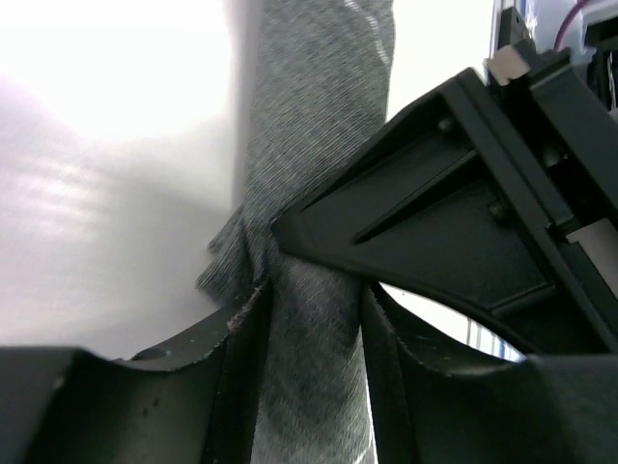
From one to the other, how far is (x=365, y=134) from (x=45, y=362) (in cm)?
13.0

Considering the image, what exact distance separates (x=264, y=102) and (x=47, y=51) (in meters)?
0.070

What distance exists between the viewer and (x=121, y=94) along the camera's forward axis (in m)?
0.119

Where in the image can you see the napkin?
(307,130)

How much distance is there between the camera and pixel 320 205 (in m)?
0.135

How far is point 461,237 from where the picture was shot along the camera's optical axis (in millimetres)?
110

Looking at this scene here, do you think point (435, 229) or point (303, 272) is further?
point (303, 272)

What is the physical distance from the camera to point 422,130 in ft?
0.388

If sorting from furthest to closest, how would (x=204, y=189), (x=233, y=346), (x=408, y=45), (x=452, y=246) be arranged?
(x=408, y=45) → (x=204, y=189) → (x=452, y=246) → (x=233, y=346)

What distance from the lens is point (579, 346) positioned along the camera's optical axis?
89 millimetres

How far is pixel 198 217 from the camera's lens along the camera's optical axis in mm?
136

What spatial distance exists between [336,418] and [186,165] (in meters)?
0.108

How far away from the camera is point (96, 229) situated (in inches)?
4.45

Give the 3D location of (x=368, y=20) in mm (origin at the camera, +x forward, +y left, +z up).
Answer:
(150, -22, 85)

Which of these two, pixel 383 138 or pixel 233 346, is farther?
pixel 383 138

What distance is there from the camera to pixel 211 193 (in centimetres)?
14.0

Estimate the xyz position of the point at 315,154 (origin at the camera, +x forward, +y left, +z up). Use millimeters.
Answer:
(143, 0, 30)

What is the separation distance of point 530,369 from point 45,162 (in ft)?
0.401
